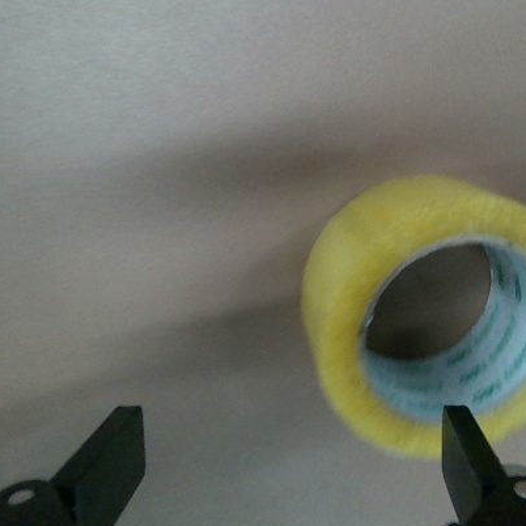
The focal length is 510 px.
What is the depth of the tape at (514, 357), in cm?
21.2
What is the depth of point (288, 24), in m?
0.195
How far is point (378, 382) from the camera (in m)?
0.203
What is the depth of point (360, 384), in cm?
18.6
